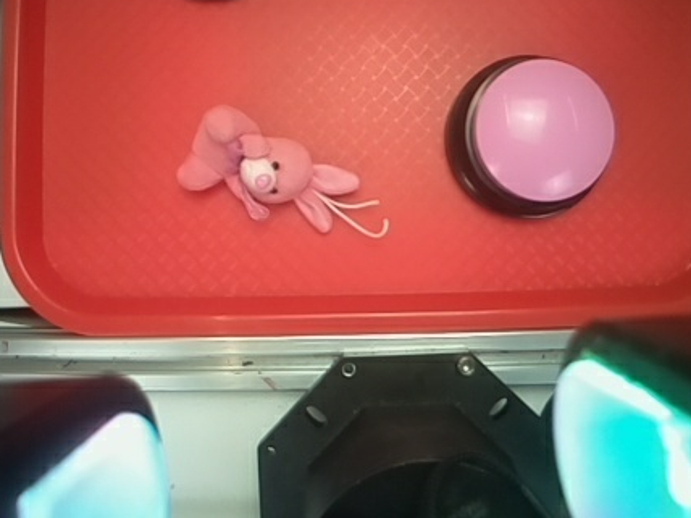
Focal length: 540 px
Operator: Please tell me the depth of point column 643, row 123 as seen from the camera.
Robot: Measured from the camera, point column 643, row 123 is 28.3 centimeters away.
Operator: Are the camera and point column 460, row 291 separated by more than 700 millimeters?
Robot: No.
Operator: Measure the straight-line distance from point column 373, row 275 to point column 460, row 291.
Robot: In the real scene, point column 373, row 275 and point column 460, row 291 are separated by 4.8 centimeters, point to point.
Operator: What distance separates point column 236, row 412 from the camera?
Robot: Along the camera's viewing axis, point column 236, row 412 is 28.6 centimeters out.
